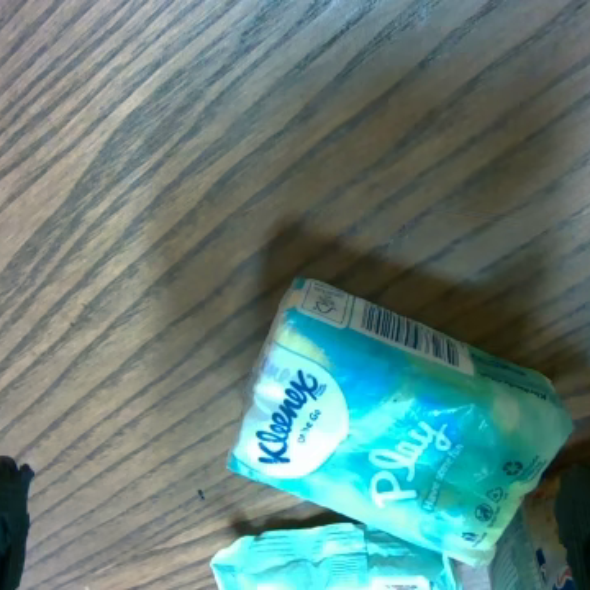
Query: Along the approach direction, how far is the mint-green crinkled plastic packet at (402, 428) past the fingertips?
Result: 31 millimeters.
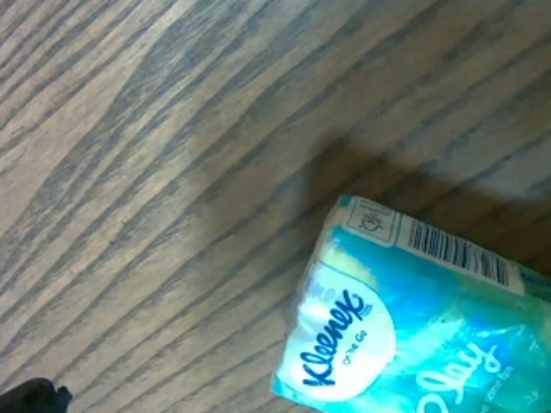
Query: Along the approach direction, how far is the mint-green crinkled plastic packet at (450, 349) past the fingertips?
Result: 31 millimeters.
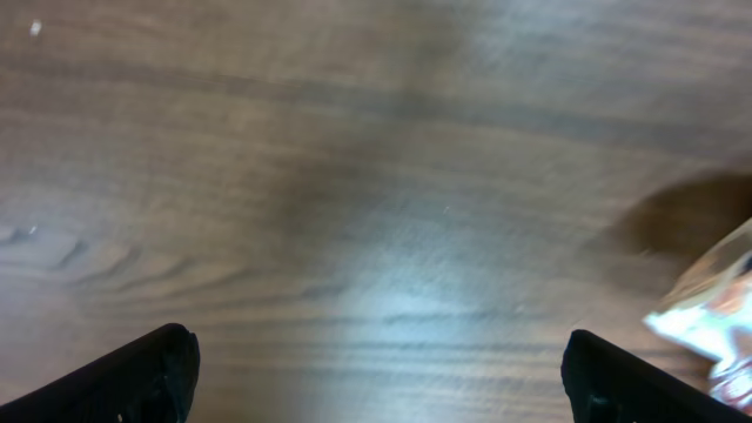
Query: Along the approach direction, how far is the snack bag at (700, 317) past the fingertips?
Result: 30 millimeters.
